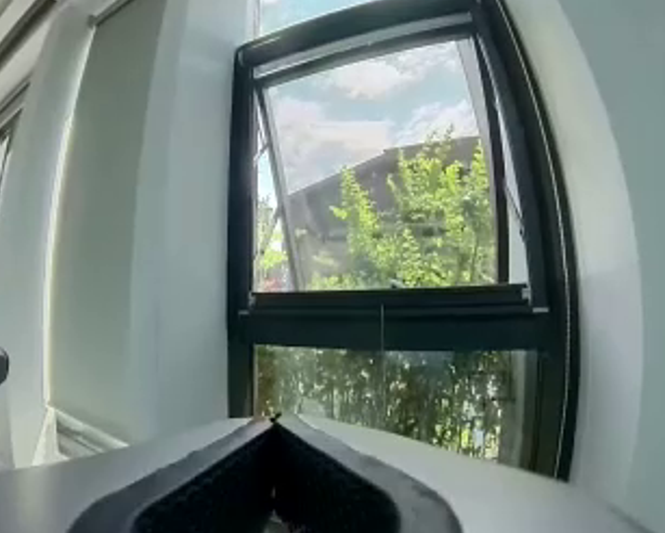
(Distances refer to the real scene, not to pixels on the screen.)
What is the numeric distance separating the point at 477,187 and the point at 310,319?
1.668 ft

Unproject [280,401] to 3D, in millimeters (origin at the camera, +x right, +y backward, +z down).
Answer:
(-141, -897, 388)

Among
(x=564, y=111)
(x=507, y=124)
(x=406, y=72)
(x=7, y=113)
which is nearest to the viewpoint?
(x=564, y=111)

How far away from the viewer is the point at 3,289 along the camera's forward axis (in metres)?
0.888

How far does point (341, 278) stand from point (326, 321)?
0.147 metres

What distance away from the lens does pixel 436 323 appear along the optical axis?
67.6 centimetres

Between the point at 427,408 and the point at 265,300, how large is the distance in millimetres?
483

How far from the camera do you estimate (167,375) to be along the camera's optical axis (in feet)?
1.923

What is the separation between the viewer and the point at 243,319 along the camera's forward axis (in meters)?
0.808

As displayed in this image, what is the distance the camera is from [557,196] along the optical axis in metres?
0.595

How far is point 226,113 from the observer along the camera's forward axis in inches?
33.19

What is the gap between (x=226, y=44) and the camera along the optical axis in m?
0.851

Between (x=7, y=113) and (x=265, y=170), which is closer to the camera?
(x=265, y=170)

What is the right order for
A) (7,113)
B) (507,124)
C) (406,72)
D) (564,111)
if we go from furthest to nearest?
1. (7,113)
2. (406,72)
3. (507,124)
4. (564,111)

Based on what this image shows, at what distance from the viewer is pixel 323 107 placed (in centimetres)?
91.8

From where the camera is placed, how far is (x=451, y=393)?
769mm

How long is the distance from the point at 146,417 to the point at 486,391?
74.6cm

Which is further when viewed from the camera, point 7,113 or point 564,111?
point 7,113

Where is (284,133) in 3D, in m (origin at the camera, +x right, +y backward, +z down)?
(-0.138, -0.949, -0.406)

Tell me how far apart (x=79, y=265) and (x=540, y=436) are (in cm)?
142.5

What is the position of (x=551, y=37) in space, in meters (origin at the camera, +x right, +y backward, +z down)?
(0.427, -0.500, -0.417)

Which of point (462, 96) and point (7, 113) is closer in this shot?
point (462, 96)

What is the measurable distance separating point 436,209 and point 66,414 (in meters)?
1.389
